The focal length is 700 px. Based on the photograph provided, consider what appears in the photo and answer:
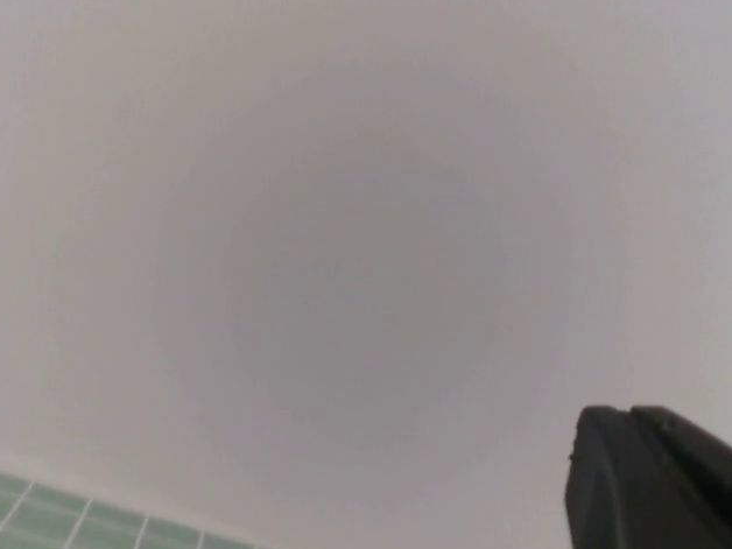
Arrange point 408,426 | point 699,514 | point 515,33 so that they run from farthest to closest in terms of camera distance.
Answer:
point 408,426
point 515,33
point 699,514

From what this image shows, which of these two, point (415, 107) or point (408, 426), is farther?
point (408, 426)

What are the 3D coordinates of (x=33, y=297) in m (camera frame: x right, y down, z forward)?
(-0.277, 0.020, 0.589)

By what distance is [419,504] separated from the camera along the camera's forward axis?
2.189 ft

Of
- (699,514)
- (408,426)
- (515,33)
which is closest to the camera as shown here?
(699,514)

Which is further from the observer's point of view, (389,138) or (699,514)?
(389,138)

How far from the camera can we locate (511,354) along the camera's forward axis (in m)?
0.639

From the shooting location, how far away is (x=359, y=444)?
648 mm

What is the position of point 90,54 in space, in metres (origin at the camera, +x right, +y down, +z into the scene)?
(-0.210, -0.168, 0.543)

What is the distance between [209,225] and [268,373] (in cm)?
14.1

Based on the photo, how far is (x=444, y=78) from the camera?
1.860 ft

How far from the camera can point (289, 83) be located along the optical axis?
56.0 centimetres

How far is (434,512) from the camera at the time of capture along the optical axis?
26.40 inches

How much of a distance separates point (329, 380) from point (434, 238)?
0.158m

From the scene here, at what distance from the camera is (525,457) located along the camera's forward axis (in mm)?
666

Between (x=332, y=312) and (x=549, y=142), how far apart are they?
0.758 feet

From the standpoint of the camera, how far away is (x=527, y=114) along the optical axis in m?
0.579

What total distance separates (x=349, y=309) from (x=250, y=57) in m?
0.222

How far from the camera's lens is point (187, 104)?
0.558m

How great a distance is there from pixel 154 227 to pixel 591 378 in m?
0.409

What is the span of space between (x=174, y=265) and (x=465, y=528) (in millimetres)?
369

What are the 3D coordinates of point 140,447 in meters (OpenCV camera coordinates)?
(-0.201, 0.154, 0.629)
